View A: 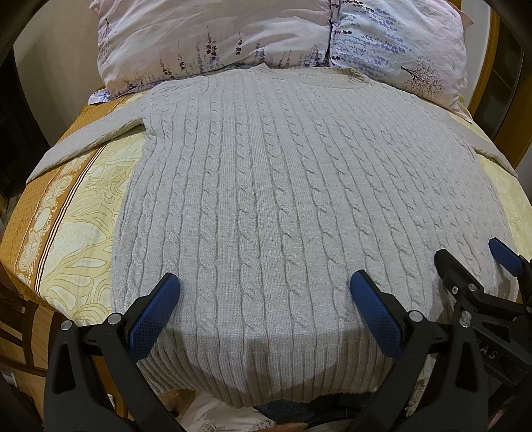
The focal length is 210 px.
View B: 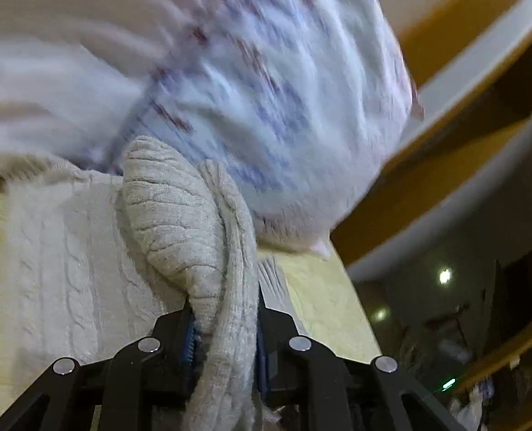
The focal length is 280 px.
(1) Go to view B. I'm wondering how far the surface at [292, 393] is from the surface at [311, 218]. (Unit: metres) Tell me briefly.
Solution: Approximately 0.313 m.
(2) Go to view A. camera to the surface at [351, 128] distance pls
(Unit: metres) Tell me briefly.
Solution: 0.192 m or so.
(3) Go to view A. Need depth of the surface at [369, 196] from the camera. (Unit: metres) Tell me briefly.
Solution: Estimated at 0.140 m.
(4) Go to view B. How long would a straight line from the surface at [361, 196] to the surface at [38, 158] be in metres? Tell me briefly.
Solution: 0.426 m
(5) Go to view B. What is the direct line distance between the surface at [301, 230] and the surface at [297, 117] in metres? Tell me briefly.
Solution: 0.175 m or so.
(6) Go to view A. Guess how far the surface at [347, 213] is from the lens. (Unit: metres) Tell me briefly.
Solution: Somewhere near 0.132 m.
